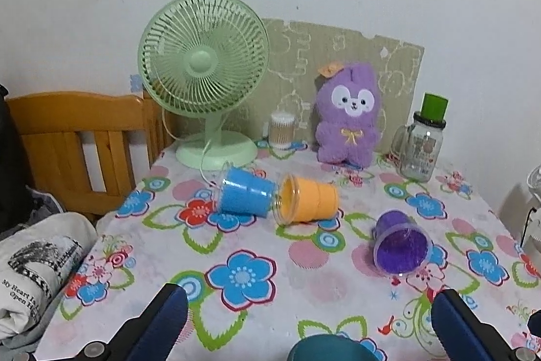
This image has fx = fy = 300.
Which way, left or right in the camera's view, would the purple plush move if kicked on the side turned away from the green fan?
left

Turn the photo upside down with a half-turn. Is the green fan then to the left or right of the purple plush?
right

